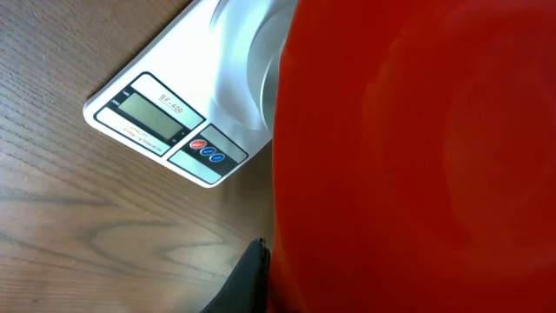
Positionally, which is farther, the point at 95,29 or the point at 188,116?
the point at 188,116

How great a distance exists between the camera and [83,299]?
0.335 meters

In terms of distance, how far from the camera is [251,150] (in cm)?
30.9

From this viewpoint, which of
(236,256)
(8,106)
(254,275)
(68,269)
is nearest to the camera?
(254,275)

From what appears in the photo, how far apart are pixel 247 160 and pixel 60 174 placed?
6.64 inches

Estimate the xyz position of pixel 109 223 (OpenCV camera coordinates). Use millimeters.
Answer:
(-177, 68, 289)

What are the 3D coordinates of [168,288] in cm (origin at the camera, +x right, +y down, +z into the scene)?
(-16.7, 19.5, 41.6)

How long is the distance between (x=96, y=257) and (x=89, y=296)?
7.2cm

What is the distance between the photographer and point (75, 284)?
0.314m

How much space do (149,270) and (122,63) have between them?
0.277m

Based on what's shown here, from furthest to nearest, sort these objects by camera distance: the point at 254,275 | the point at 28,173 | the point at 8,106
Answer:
the point at 28,173, the point at 8,106, the point at 254,275

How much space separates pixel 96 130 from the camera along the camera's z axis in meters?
0.228

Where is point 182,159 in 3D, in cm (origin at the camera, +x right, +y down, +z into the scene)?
(-9.4, 0.3, 27.3)

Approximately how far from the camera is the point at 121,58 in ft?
0.679

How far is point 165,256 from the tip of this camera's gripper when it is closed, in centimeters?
32.8

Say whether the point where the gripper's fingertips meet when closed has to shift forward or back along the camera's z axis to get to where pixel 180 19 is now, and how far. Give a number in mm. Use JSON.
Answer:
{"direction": "forward", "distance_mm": 101}

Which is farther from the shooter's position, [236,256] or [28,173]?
[236,256]

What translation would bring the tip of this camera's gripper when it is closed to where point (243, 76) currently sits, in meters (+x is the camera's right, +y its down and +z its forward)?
(-0.029, -0.099, 0.132)

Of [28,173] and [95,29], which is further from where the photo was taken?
[28,173]

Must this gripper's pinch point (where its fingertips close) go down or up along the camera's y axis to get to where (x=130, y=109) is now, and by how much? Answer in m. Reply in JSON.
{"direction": "up", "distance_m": 0.070}

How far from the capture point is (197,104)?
0.239m

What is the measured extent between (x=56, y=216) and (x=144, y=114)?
0.133m

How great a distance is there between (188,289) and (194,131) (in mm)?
311

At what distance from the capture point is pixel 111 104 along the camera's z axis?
8.11 inches

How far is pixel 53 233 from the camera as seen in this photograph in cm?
26.2

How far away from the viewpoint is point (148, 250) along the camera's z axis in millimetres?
345

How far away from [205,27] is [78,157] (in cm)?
15.1
